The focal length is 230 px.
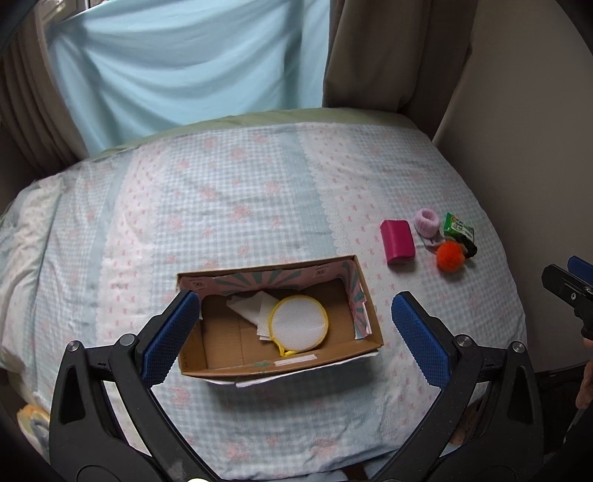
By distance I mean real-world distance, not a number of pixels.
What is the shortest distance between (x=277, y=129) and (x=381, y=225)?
45.4 centimetres

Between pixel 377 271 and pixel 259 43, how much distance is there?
36.47 inches

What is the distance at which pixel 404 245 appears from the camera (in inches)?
18.34

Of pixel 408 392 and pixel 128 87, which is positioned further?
pixel 128 87

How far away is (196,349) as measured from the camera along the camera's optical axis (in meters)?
0.330

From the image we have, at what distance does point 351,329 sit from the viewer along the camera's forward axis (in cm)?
40.1

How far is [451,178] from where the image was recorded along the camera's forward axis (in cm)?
63.9

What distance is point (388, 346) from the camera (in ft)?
1.266

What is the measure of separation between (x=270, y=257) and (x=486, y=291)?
572mm

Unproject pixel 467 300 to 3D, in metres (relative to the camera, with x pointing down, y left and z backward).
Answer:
(0.180, -0.420, -0.426)

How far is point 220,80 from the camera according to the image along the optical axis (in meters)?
0.794

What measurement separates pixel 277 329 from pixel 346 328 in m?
0.134

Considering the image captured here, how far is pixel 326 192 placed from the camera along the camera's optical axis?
1.895 feet

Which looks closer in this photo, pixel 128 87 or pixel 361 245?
pixel 361 245

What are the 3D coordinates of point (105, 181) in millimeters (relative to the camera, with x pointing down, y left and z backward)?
(-160, 668, -574)

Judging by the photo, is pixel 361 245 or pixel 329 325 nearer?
pixel 329 325

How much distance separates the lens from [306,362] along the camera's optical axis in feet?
0.985

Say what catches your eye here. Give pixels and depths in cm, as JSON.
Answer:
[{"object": "open cardboard box", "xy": [365, 297], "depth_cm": 35.1}]
